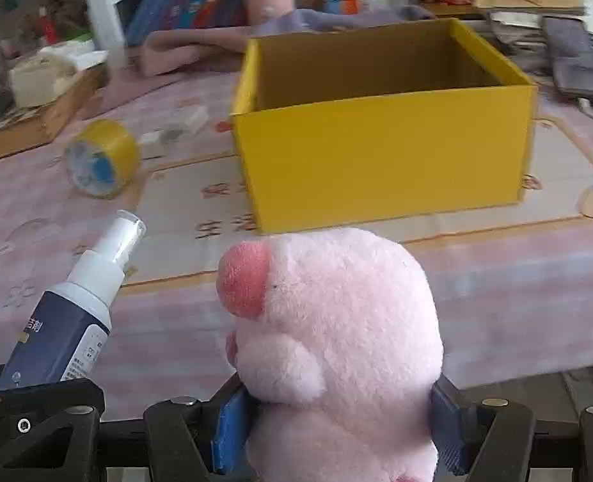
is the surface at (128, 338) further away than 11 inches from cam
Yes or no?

Yes.

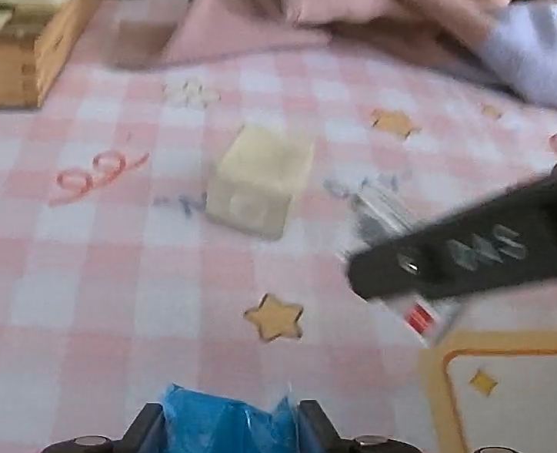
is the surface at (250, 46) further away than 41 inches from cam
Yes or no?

No.

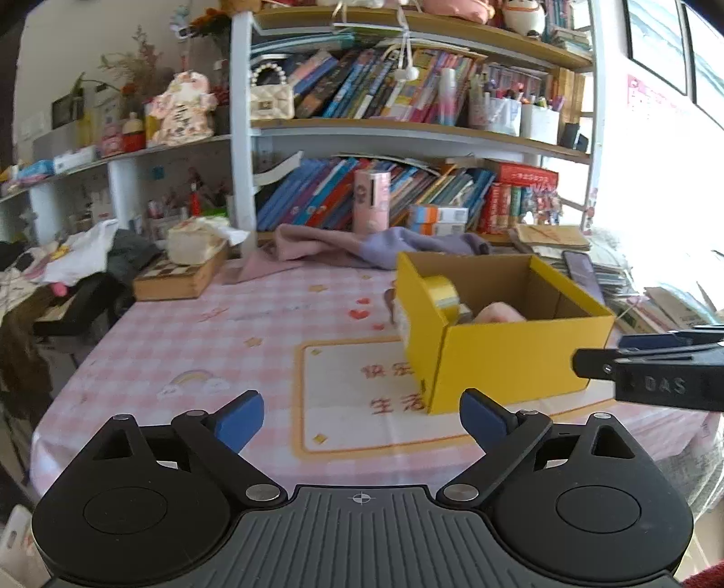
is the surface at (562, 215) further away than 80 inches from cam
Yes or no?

No.

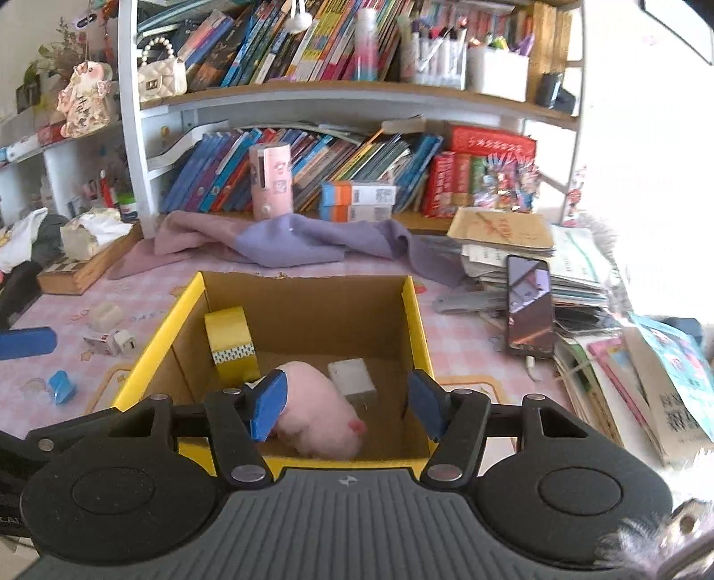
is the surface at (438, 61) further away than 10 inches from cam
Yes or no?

Yes.

